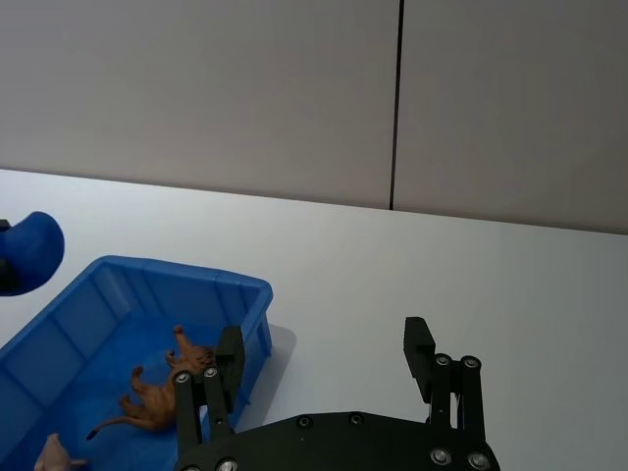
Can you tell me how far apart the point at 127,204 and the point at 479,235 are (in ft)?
1.587

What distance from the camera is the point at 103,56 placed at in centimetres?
50.1

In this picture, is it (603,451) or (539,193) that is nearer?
(603,451)

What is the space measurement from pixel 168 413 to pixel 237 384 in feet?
0.578

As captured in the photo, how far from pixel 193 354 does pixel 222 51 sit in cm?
34.2

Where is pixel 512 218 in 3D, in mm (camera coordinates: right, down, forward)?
(243, -22, 468)

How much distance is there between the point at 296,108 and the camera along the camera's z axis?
46.6 centimetres

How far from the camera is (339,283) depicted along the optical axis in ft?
1.342

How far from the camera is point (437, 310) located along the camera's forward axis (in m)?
0.370

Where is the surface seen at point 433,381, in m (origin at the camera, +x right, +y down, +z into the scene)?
(0.044, 0.054, 0.142)

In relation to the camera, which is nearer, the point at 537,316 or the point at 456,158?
the point at 537,316

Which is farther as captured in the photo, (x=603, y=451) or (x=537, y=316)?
(x=537, y=316)

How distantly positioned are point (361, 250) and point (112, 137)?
1.375ft

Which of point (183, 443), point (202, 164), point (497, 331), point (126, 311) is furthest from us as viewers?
point (202, 164)

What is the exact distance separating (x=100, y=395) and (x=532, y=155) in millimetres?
480

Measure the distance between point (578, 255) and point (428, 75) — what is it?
0.818 ft

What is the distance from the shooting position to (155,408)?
29.0 centimetres

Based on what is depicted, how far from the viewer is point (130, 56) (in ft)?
1.608

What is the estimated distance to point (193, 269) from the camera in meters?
0.337

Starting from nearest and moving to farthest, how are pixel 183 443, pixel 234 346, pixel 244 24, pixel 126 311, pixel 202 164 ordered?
1. pixel 183 443
2. pixel 234 346
3. pixel 126 311
4. pixel 244 24
5. pixel 202 164

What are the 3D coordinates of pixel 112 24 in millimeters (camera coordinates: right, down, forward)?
(-246, -261, 470)

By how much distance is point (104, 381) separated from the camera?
33.4 cm

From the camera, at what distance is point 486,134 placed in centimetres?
41.6
